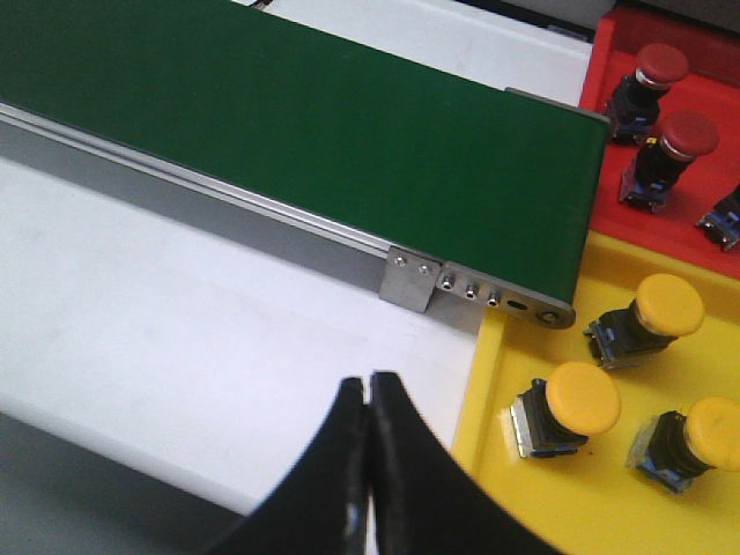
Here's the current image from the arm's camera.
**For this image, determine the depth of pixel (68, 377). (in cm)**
35.1 cm

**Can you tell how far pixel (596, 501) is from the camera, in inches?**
13.4 in

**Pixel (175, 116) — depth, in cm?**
36.9 cm

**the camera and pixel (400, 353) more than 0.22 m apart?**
yes

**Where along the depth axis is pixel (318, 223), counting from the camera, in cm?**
34.5 cm

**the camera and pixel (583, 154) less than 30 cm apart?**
no

